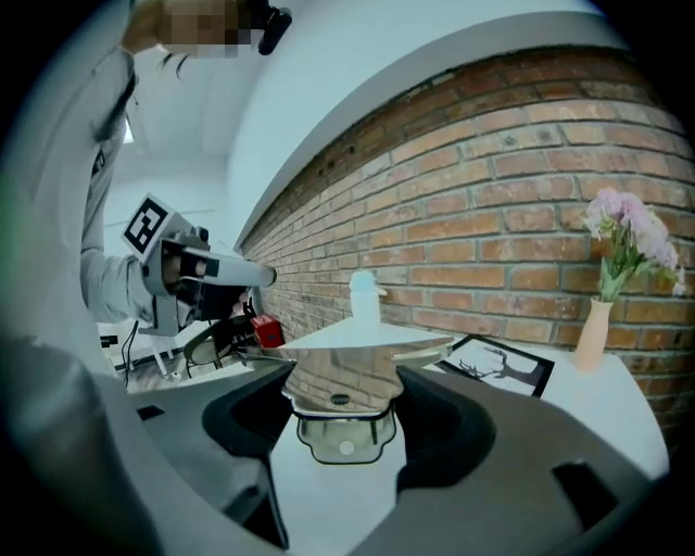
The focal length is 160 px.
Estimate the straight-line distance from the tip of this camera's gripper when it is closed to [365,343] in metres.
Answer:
0.329

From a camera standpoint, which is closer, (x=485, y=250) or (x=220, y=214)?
(x=485, y=250)

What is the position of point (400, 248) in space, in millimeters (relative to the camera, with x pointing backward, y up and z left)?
(-441, 97, -148)

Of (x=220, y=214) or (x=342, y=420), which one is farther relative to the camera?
(x=220, y=214)

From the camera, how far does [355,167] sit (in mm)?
493

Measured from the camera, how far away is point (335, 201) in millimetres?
596

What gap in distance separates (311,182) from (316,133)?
267mm

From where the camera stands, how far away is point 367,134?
1.395 ft

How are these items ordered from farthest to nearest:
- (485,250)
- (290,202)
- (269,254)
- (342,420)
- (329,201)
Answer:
(269,254) > (290,202) > (329,201) > (485,250) > (342,420)

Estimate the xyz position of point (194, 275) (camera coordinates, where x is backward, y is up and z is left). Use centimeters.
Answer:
(-13.6, 0.8, 16.1)

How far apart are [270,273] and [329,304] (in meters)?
0.577

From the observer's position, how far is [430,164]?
326 mm

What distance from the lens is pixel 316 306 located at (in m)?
0.836

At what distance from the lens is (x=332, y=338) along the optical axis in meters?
0.465

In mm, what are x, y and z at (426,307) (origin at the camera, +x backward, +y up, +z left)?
(-414, -67, -212)

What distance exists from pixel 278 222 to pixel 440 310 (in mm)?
1066

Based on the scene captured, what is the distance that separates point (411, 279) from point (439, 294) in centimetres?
8.6

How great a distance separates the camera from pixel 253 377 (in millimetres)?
63

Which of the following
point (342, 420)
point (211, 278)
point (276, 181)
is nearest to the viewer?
point (342, 420)

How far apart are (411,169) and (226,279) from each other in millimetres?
469

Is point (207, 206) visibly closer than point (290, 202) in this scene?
No

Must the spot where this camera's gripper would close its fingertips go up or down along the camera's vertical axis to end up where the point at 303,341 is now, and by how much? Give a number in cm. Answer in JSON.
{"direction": "down", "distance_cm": 12.2}

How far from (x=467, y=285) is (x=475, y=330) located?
0.370ft

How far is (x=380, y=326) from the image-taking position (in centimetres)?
50.3

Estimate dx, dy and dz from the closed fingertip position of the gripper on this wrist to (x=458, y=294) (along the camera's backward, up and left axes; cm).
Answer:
(-23.9, 2.4, -27.2)

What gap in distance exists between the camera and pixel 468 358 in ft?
0.840

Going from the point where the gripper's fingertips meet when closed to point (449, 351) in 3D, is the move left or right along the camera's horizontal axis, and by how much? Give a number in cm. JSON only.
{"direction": "right", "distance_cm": 8.0}
